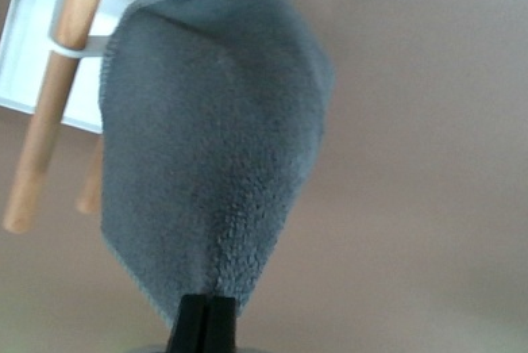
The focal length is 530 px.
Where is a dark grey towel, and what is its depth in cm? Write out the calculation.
Location: (216, 75)
Opposite edges: (106, 139), (321, 137)
Size in the image = sqrt((321 - 106)^2 + (139 - 137)^2) = 215 px
True size ≈ 8.6 cm
Distance = focal length * true size / size in the image = 530 * 8.6 / 215 = 21.2 cm
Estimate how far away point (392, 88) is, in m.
0.438
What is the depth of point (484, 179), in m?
0.516
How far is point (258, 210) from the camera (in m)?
0.185
